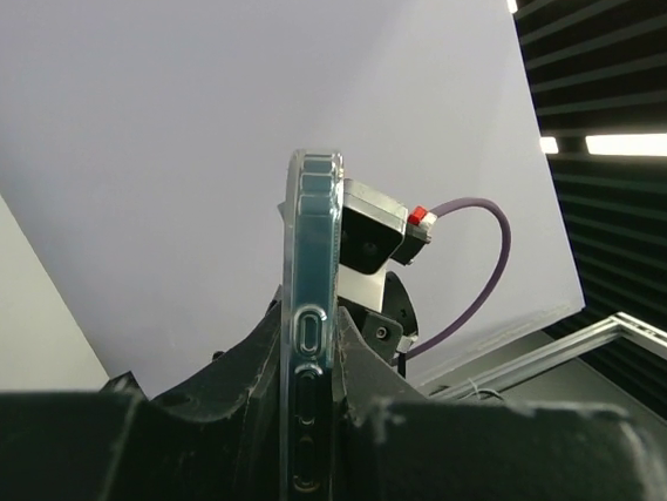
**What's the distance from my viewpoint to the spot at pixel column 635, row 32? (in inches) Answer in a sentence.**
The estimated depth of the spot at pixel column 635, row 32 from the camera is 84.0 inches.

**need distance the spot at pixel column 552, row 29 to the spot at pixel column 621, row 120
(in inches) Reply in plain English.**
Straight-line distance, the spot at pixel column 552, row 29 to the spot at pixel column 621, row 120: 25.6 inches.

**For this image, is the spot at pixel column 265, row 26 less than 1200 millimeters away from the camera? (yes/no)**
Yes.

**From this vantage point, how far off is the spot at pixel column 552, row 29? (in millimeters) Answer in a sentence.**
From the lens, the spot at pixel column 552, row 29 is about 2634 millimeters away.

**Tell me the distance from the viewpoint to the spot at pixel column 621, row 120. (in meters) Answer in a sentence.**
The spot at pixel column 621, row 120 appears at a camera distance of 2.477 meters.

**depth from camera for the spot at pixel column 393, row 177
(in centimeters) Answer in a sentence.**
The distance between the lens and the spot at pixel column 393, row 177 is 85.9 centimeters.

